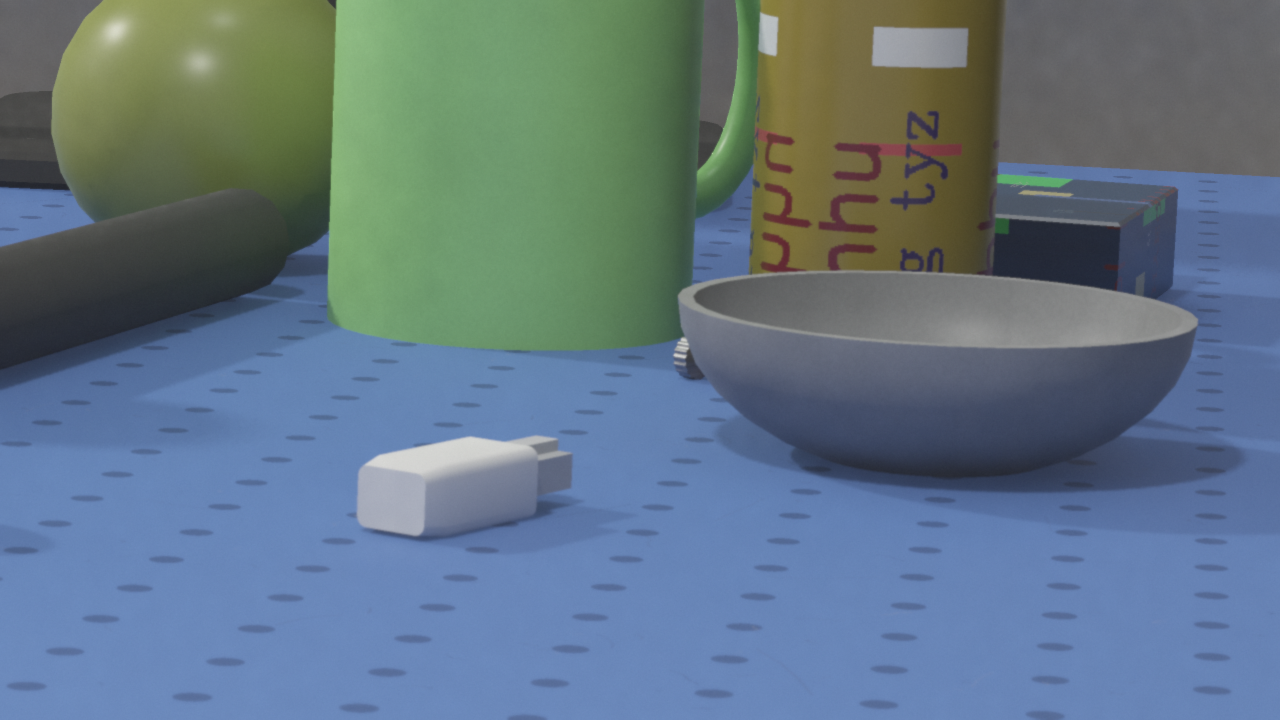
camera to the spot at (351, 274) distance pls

1107 mm

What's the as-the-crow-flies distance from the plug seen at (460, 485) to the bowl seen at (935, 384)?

103 mm

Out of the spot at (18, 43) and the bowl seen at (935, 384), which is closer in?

The bowl seen at (935, 384)

